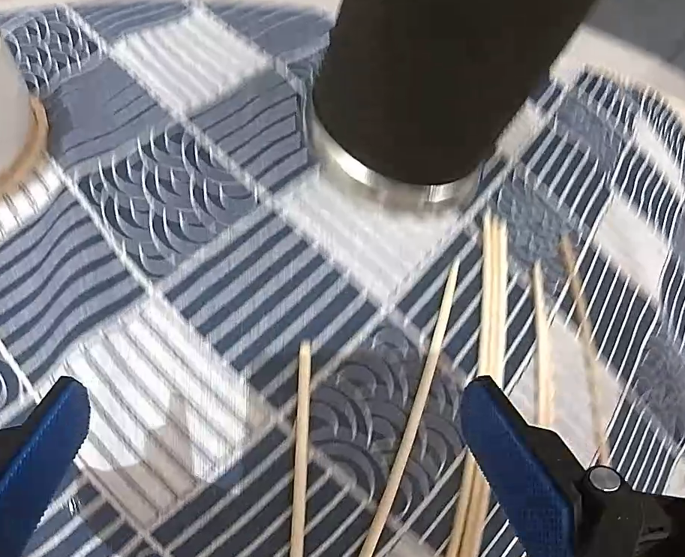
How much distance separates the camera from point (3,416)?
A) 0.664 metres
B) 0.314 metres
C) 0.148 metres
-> C) 0.148 metres
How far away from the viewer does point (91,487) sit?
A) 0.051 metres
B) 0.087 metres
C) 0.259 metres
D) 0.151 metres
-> D) 0.151 metres
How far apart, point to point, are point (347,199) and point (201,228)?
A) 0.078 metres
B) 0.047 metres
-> A) 0.078 metres
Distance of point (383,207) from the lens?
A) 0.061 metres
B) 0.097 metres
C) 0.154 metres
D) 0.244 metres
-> D) 0.244 metres
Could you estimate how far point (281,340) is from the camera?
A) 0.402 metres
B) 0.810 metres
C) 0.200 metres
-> C) 0.200 metres
